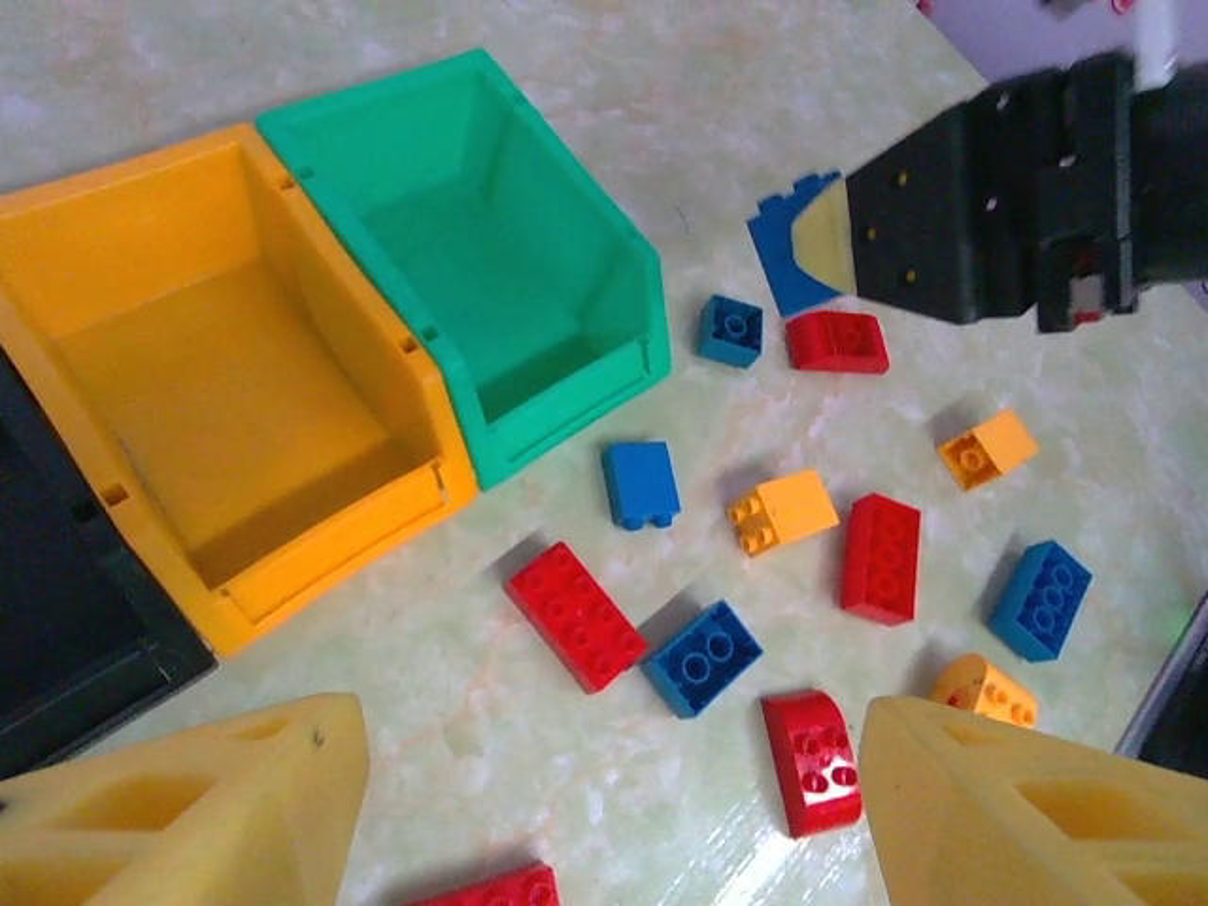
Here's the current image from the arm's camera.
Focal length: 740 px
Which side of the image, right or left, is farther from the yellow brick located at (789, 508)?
Left.
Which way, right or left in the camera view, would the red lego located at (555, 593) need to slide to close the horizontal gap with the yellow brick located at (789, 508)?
Right.
